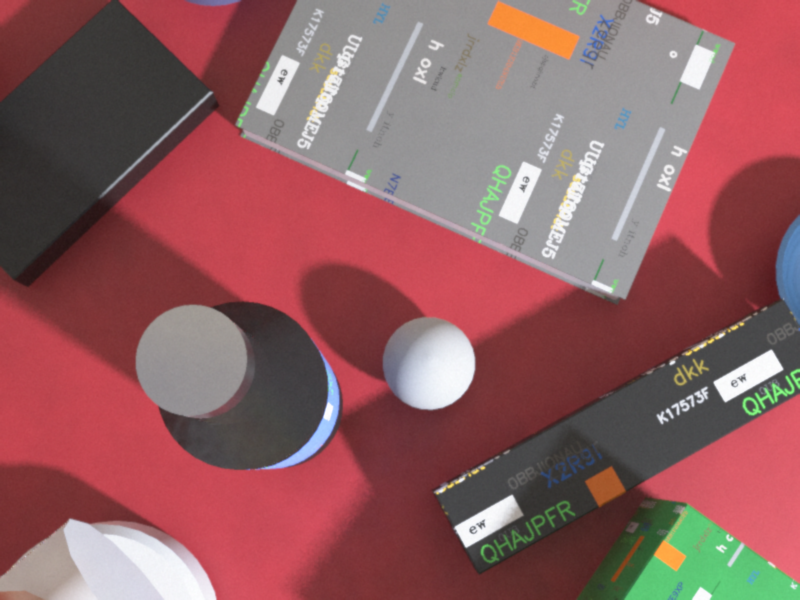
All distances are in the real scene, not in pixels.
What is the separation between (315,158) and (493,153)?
8.6cm

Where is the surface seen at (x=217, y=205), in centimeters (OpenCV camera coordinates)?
(-9.1, -4.7, 53.3)

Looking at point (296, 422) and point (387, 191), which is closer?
point (296, 422)

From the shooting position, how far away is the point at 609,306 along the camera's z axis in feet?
1.727

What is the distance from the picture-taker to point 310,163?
1.752ft

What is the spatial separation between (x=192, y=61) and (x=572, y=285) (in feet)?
0.728

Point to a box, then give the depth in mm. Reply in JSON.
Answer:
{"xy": [624, 437], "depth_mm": 479}

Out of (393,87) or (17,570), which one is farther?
(393,87)

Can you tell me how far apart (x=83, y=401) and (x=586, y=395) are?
0.243 meters

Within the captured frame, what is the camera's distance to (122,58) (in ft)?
1.710

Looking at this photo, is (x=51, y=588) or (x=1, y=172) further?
(x=1, y=172)

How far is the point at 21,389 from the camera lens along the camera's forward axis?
1.702 ft

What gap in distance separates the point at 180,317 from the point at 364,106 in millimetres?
254

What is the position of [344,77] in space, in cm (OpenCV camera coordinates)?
(-2.7, -10.8, 52.4)

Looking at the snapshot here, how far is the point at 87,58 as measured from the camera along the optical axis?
1.710 feet

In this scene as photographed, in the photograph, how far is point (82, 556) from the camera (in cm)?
39.1

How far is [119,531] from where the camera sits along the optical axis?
0.477m

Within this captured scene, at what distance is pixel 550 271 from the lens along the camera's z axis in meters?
0.528

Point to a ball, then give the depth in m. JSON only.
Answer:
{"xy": [428, 363], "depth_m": 0.479}
